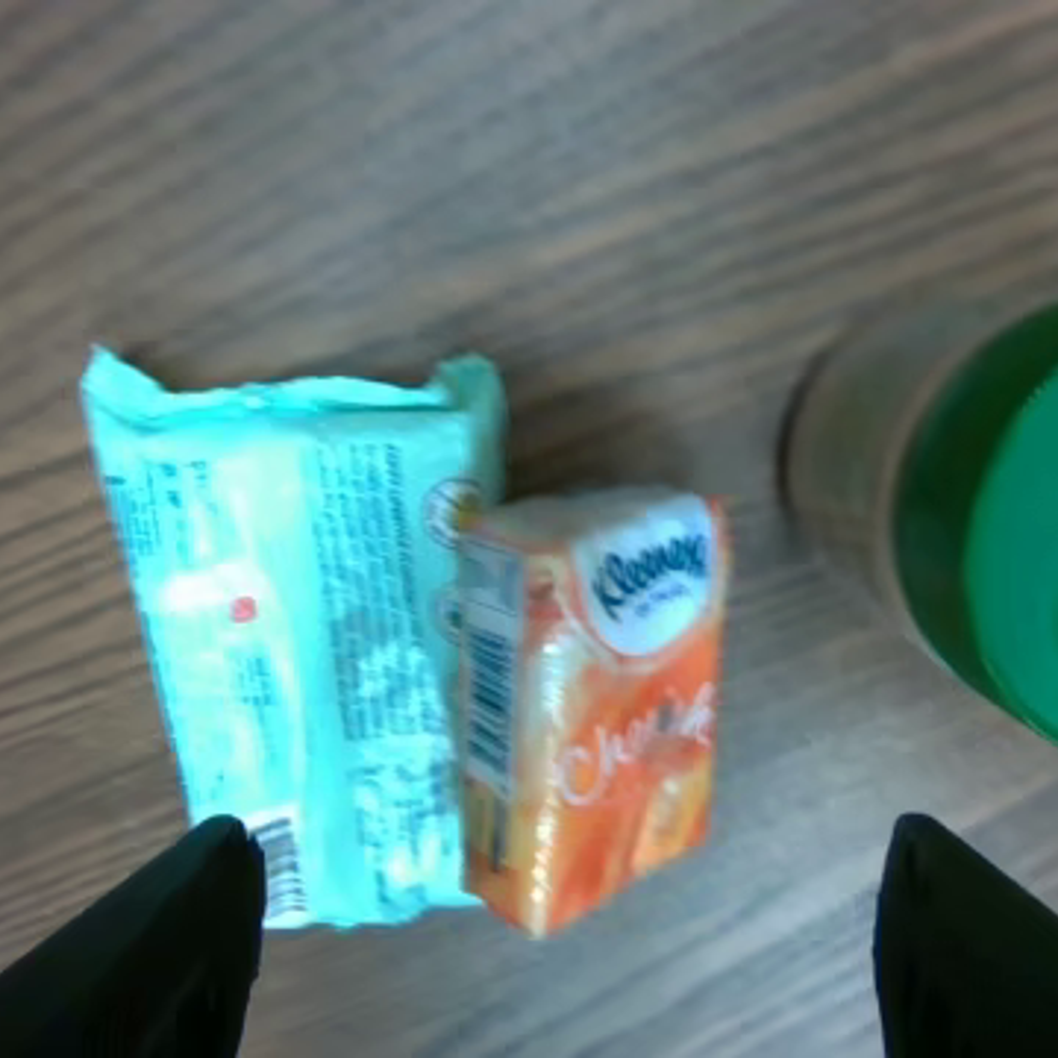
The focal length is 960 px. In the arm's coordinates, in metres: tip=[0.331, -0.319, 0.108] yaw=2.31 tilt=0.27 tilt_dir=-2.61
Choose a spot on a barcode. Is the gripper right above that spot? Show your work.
Barcode: at (489, 648)
Where the gripper would land: (528, 662)
Error right in the image ≈ -0.006 m
Error up in the image ≈ -0.001 m
Image right, in the arm's axes = (cos(yaw), sin(yaw)) = (cos(2.31), sin(2.31)) = (-0.674, 0.739)
Image up, in the arm's axes = (-sin(yaw), cos(yaw)) = (-0.739, -0.674)
Move = error right * image right + error up * image up = -0.006 * (-0.674, 0.739) + (-0.001) * (-0.739, -0.674) = (0.005, -0.004) m
New position = tip + move = (0.331, -0.319) + (0.005, -0.004) = (0.336, -0.323) m
Distance to move = sqrt(0.005^2 + (-0.004)^2) = 0.006 m
Lined up (within 0.02 m)? 0.006 < 0.02, so yes
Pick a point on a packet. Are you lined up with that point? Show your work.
Packet: at (295, 489)
Where the gripper would land: (528, 662)
Error right in the image ≈ -0.042 m
Error up in the image ≈ 0.025 m
Image right, in the arm's axes = (cos(yaw), sin(yaw)) = (cos(2.31), sin(2.31)) = (-0.674, 0.739)
Image up, in the arm's axes = (-sin(yaw), cos(yaw)) = (-0.739, -0.674)
Move = error right * image right + error up * image up = -0.042 * (-0.674, 0.739) + 0.025 * (-0.739, -0.674) = (0.010, -0.048) m
New position = tip + move = (0.331, -0.319) + (0.010, -0.048) = (0.341, -0.367) m
Distance to move = sqrt(0.010^2 + (-0.048)^2) = 0.049 m
Lined up (within 0.02 m)? 0.049 >= 0.02, so no
